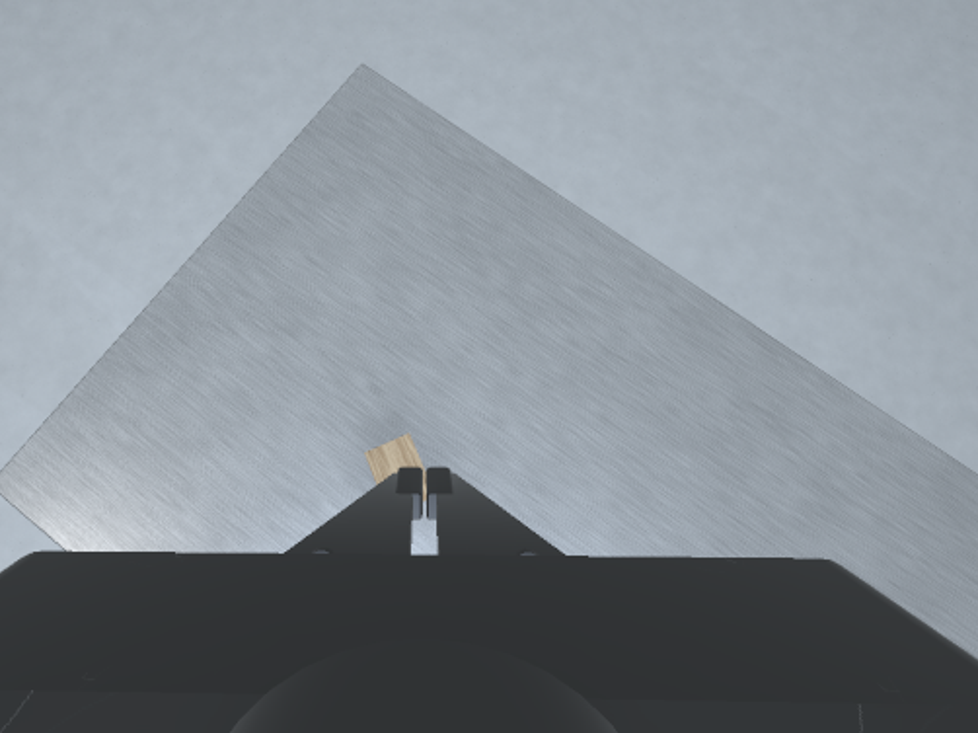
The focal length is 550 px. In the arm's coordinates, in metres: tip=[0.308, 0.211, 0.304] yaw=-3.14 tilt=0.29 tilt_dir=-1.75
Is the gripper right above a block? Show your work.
Block: pixel (394, 459)
Where the gripper would land: (405, 454)
Error right in the picture ≈ -0.008 m
Error up in the picture ≈ -0.003 m
Picture right, in the arm's axes = (cos(yaw), sin(yaw)) = (cos(-3.14), sin(-3.14)) = (-1.000, -0.002)
Picture up, in the arm's axes = (-sin(yaw), cos(yaw)) = (0.002, -1.000)
Move = error right · picture right + error up · picture up = -0.008 · (-1.000, -0.002) + (-0.003) · (0.002, -1.000) = (0.008, 0.003) m
Target = tip + move = (0.308, 0.211) + (0.008, 0.003) = (0.316, 0.214) m
Distance to move = √(0.008² + 0.003²) = 0.009 m
Lined up (within 0.02 m)? 0.009 < 0.02, so yes
